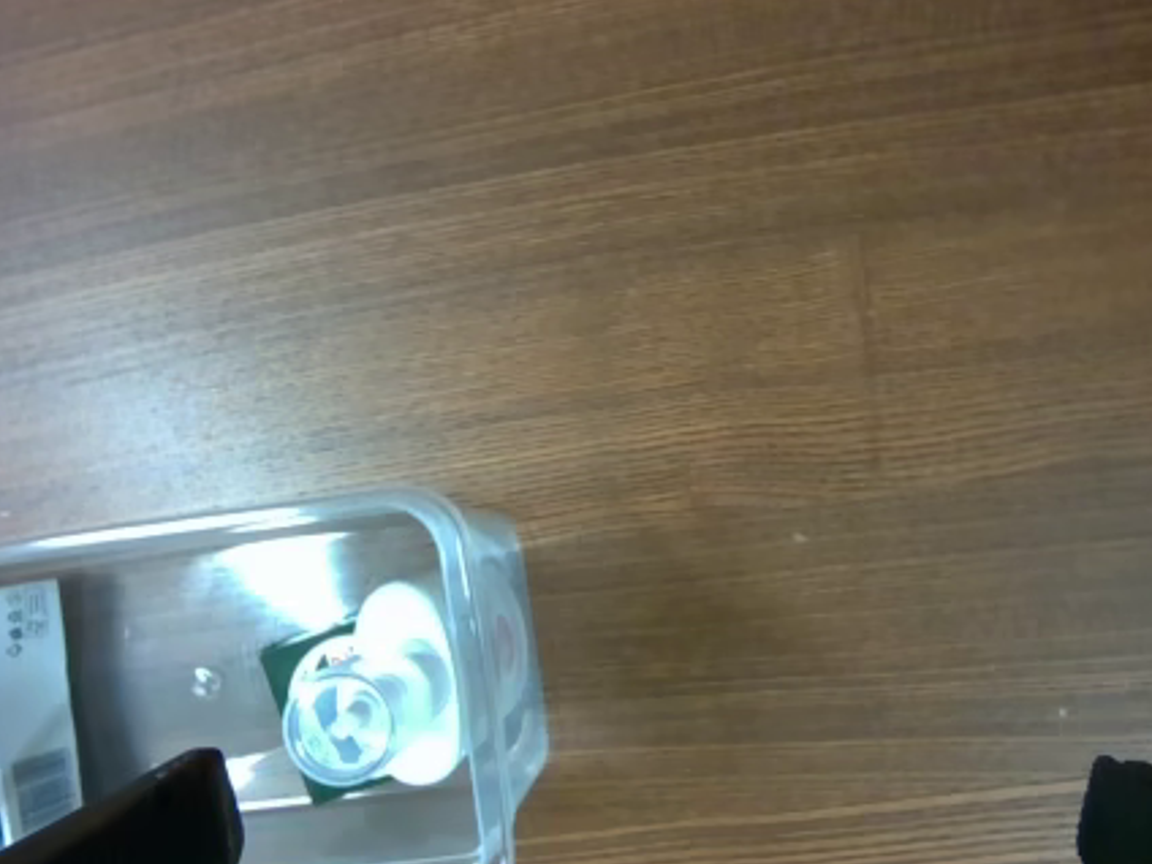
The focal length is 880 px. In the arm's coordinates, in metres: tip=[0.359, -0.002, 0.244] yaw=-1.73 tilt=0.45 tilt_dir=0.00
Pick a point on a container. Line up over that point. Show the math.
Container: at (196, 588)
Going straight down, the gripper lands at: (735, 572)
Offset right in the image ~ -0.230 m
Offset up in the image ~ -0.011 m
Image right, in the arm's axes = (cos(yaw), sin(yaw)) = (cos(-1.73), sin(-1.73)) = (-0.159, -0.987)
Image up, in the arm's axes = (-sin(yaw), cos(yaw)) = (0.987, -0.159)
Move = offset right * image right + offset up * image up = -0.230 * (-0.159, -0.987) + (-0.011) * (0.987, -0.159) = (0.026, 0.229) m
New position = tip + move = (0.359, -0.002) + (0.026, 0.229) = (0.385, 0.227) m
Distance to move = sqrt(0.026**2 + 0.229**2) = 0.230 m
Lined up already (within 0.02 m)? 0.230 >= 0.02, so no
